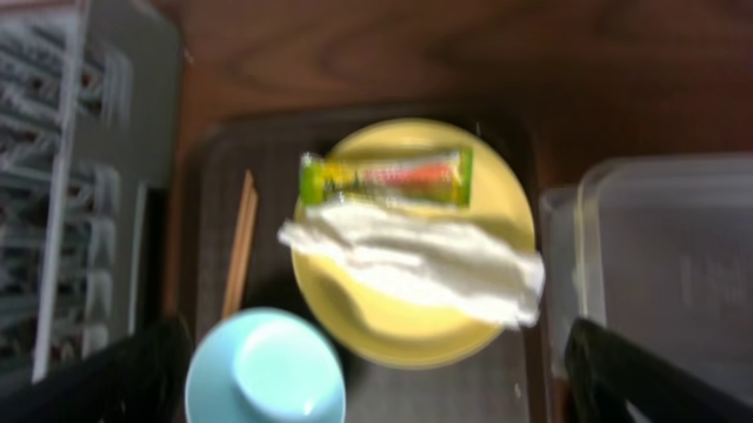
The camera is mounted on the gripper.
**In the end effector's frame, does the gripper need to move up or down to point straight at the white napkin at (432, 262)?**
For pointing at the white napkin at (432, 262), the required vertical shift in the tool frame is down.

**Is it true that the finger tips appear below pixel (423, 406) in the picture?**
No.

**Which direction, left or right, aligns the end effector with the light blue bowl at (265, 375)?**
Left!

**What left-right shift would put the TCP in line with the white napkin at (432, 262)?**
Roughly 4.3 centimetres to the right for the white napkin.

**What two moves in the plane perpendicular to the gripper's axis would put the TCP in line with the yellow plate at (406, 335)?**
The in-plane displacement from the gripper axis to the yellow plate at (406, 335) amounts to 2.5 centimetres to the right and 14.3 centimetres down.

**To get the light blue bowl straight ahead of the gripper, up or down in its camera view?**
Looks like down.

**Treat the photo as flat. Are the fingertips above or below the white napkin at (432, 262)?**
In the photo, the fingertips are below the white napkin at (432, 262).

